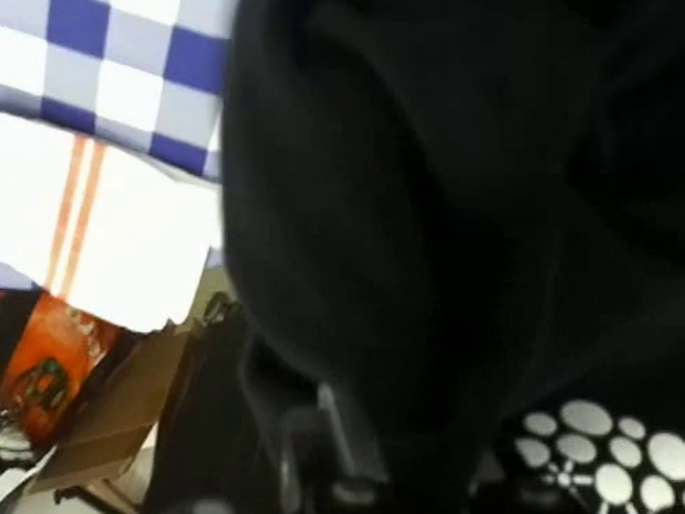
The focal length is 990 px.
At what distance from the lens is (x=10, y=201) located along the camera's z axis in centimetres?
72.8

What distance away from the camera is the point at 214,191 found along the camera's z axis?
693mm

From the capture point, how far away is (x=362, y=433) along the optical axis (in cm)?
15.5

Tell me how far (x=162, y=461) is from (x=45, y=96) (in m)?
1.023

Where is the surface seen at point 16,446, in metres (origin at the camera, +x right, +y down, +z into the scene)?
(-0.591, 0.345, 1.734)

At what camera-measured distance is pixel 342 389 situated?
170 millimetres

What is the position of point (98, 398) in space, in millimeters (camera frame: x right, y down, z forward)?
(-468, 270, 1858)

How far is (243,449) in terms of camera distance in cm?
152.2

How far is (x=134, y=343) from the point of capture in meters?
1.932

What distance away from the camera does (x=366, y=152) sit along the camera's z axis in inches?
8.73

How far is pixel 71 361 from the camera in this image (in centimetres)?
177.1

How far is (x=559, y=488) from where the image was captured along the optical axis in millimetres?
134

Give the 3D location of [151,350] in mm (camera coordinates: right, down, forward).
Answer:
(-371, 181, 1901)
